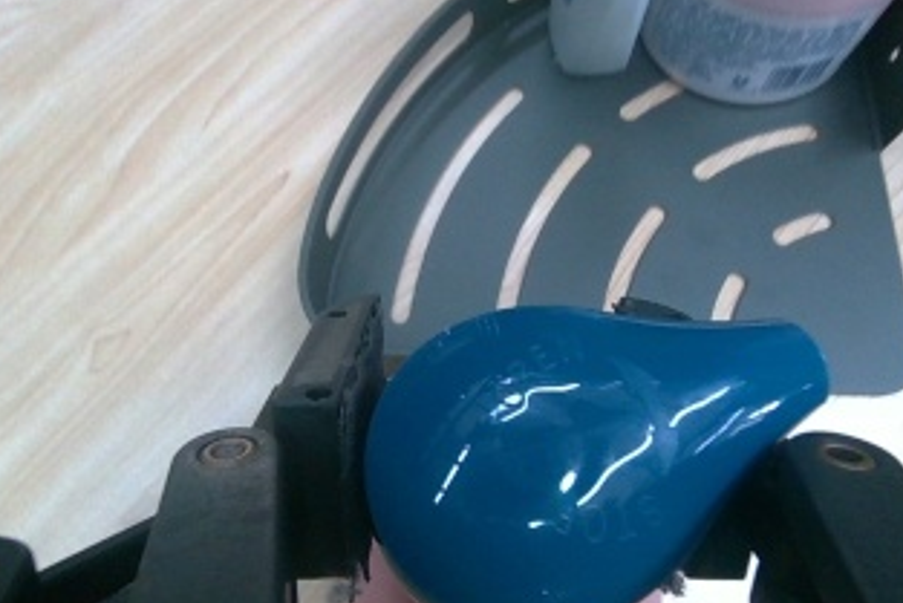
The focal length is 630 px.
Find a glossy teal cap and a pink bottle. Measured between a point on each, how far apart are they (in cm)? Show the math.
Glossy teal cap: at (575, 425), depth ~ 7.5 cm
Pink bottle: at (748, 41), depth ~ 23.1 cm
Difference in the image plane ~ 15.3 cm
Depth difference = 23.1 - 7.5 = 15.6 cm
Straight-line distance = sqrt(difference in the image plane**2 + depth difference**2) = sqrt(15.3**2 + 15.6**2) = 21.9 cm
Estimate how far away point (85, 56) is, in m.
0.29
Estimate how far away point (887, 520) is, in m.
0.06
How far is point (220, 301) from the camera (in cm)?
25.1
